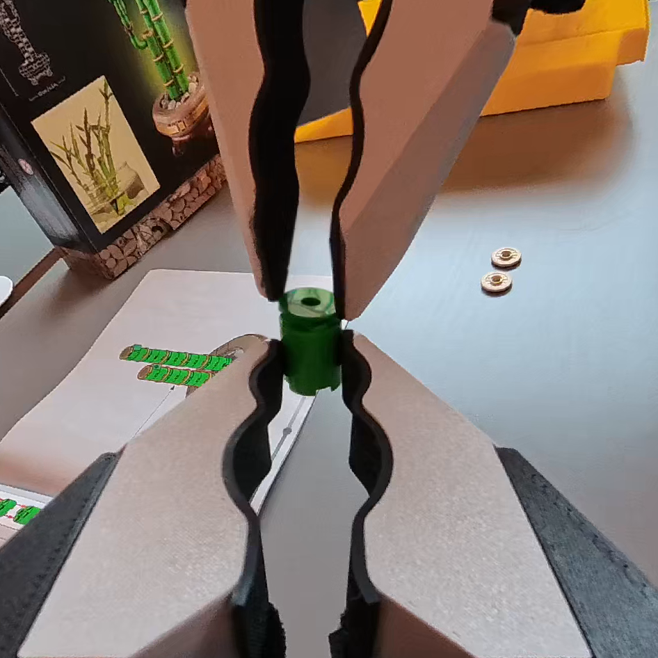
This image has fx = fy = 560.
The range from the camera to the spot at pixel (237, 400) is 4 in.
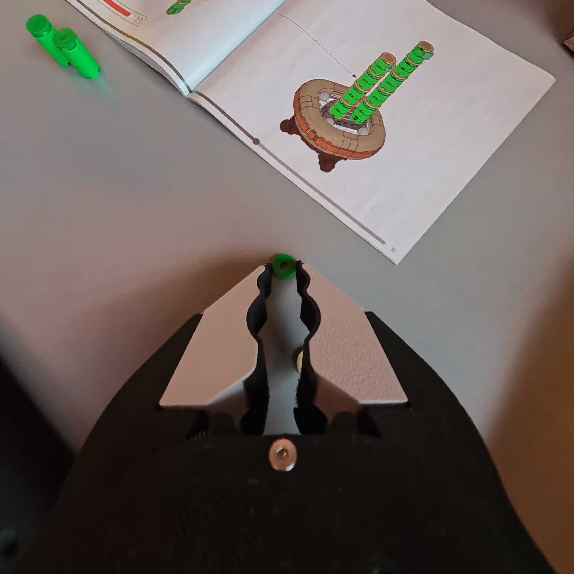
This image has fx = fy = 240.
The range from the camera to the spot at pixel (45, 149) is 7 in.
